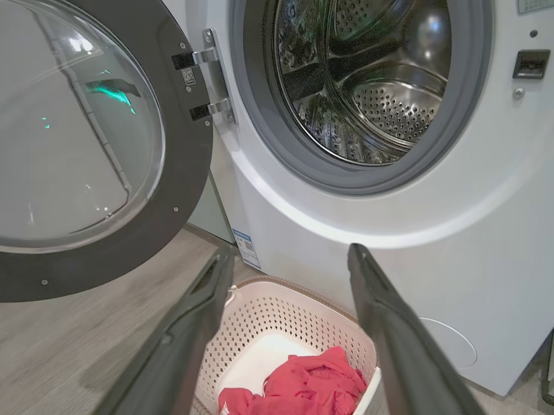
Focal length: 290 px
**Question:** Find the distance between point (12, 227) and the camera. Measure in centimeters.
**Answer:** 35.4

**Question:** Between point (75, 332) and point (297, 105), which is nearer the lens?
**Answer:** point (297, 105)

**Question:** Point (512, 385) or point (45, 44): which one is nearer the camera?
**Answer:** point (45, 44)

**Question:** i need the depth for point (154, 208)
Measure in centimeters.
**Answer:** 46.7

**Question:** dist point (12, 227) to point (75, 332) in centimeters?
**Answer:** 49.4

**Question:** What's the distance to point (543, 118) from the camera position in centimeters?
**Answer:** 22.0

**Question:** Please give distance of point (45, 44) from point (297, 105). Measure in centimeters.
**Answer:** 41.1

